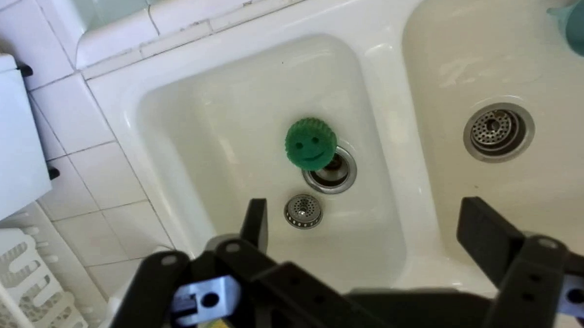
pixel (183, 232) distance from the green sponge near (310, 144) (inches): 10.9
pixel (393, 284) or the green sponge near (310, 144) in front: pixel (393, 284)
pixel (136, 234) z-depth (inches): 25.3
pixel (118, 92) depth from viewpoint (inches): 20.9
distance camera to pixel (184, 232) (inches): 24.4
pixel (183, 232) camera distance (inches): 24.4
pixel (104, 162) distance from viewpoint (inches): 23.4
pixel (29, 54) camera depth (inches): 21.3
